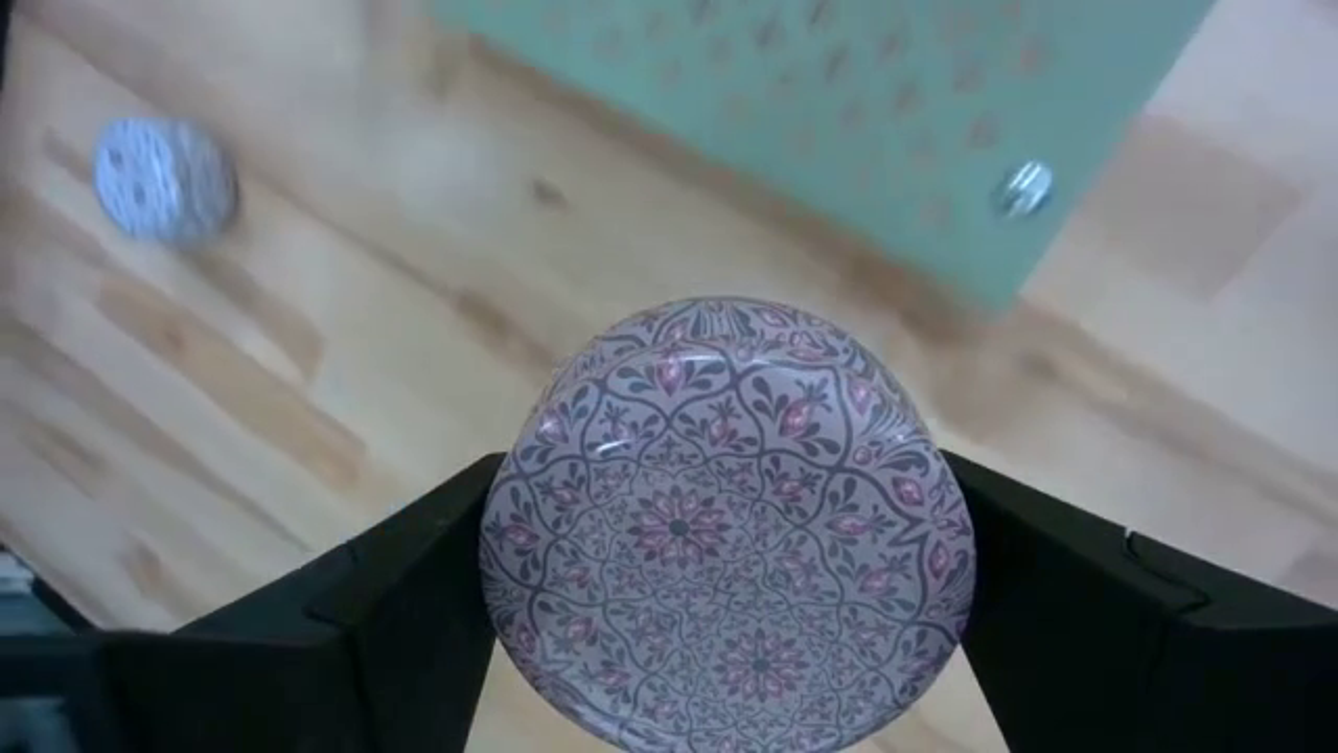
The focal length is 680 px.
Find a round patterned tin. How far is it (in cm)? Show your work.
Position in the image: (726, 551)
Edge pixels: (483, 525), (971, 525)
Span in the image = 971 - 483 = 488 px
True span ≈ 5.9 cm
Depth = focal length × true span / span in the image = 680 × 5.9 / 488 = 8.2 cm
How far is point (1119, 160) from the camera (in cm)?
23.8
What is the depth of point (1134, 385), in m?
0.25
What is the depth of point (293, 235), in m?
0.37
